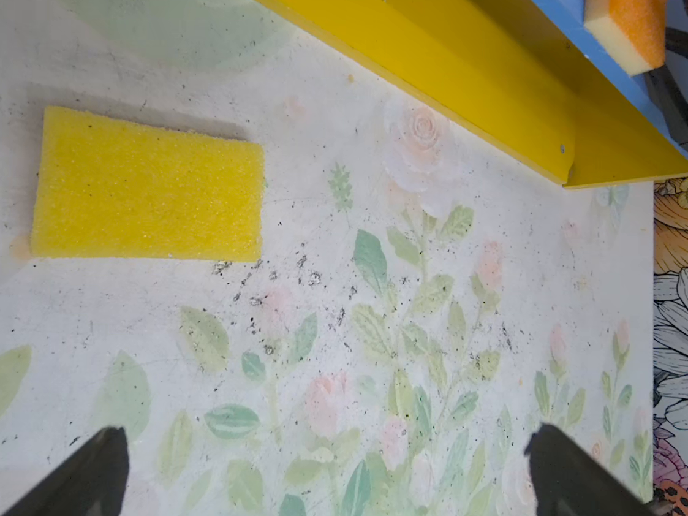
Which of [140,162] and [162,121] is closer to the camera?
[140,162]

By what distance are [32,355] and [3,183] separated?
8.0cm

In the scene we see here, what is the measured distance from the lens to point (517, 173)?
0.463 metres

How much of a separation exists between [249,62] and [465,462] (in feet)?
1.234

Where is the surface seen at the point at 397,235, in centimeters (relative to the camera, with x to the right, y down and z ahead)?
(4.4, -2.0, 35.1)

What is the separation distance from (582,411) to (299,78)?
1.695ft

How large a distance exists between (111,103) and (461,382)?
1.166ft

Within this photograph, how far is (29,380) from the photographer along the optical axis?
0.204m

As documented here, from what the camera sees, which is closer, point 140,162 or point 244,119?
point 140,162

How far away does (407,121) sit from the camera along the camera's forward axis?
35.8 centimetres

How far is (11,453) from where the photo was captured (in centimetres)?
20.1

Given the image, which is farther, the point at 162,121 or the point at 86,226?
the point at 162,121

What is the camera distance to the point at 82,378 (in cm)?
21.8

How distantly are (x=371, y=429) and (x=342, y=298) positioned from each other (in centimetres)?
10.1

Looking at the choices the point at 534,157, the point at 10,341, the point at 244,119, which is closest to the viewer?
the point at 10,341

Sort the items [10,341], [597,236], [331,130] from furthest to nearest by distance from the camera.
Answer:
[597,236] > [331,130] > [10,341]

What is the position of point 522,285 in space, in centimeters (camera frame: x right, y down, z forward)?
(19.7, 2.6, 46.8)

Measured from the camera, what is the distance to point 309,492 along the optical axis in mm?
303

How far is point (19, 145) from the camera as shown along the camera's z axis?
0.196m

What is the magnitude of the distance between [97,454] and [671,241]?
0.930 m

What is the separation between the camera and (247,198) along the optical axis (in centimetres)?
25.0

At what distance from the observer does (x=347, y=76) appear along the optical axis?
31.7 cm

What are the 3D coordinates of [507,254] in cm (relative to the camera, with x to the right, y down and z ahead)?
(17.4, -0.6, 45.0)
